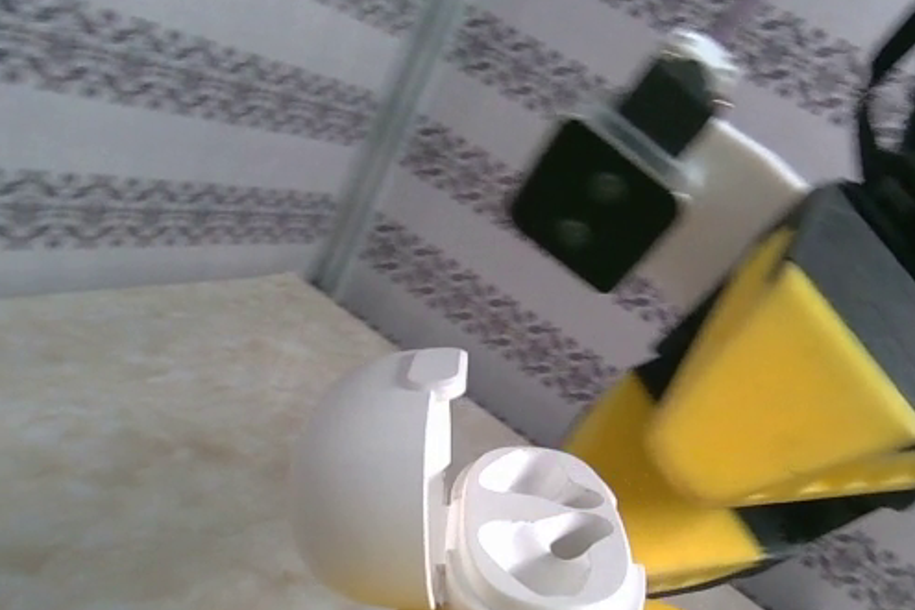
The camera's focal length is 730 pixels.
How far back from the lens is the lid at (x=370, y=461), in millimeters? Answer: Close to 69 millimeters.
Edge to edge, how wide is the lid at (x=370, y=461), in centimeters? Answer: That'd be about 1.5 centimeters.
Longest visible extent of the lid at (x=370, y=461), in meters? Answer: It comes to about 0.026 meters.
